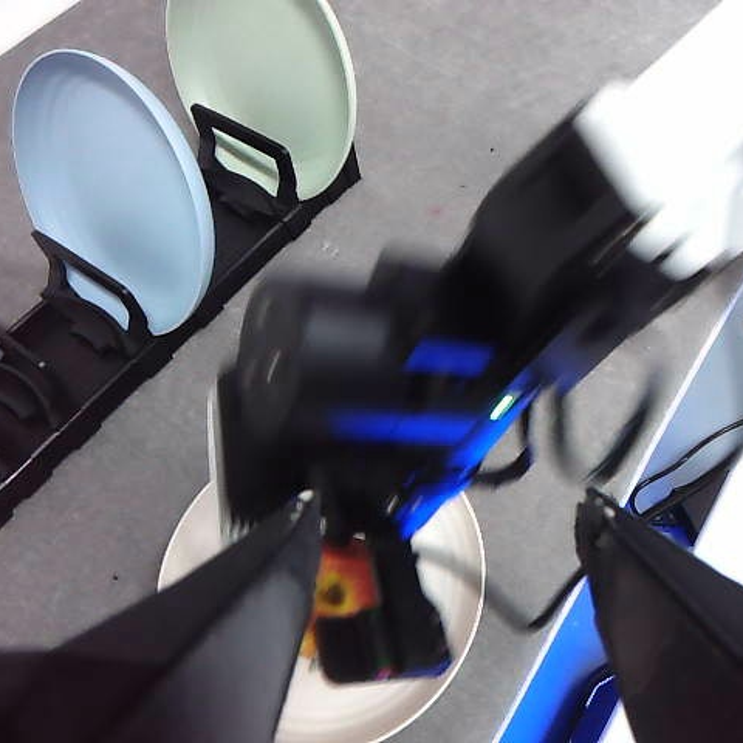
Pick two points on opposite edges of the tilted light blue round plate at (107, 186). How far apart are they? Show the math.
Real size ≈ 19.0 cm
Edges: (18, 88), (207, 277)
Apparent size = √((207 − 18)² + (277 − 88)²) = 267 px
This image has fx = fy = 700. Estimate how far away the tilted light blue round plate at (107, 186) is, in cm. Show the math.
Distance from the camera = focal length × real size ÷ apparent size = 700 × 19.0 ÷ 267 = 49.8 cm
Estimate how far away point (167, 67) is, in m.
0.725
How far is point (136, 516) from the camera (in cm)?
48.3
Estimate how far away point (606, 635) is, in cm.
11.6
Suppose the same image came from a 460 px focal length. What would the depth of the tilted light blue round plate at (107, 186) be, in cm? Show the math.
Distance from the camera = focal length × real size ÷ apparent size = 460 × 19.0 ÷ 267 = 32.7 cm
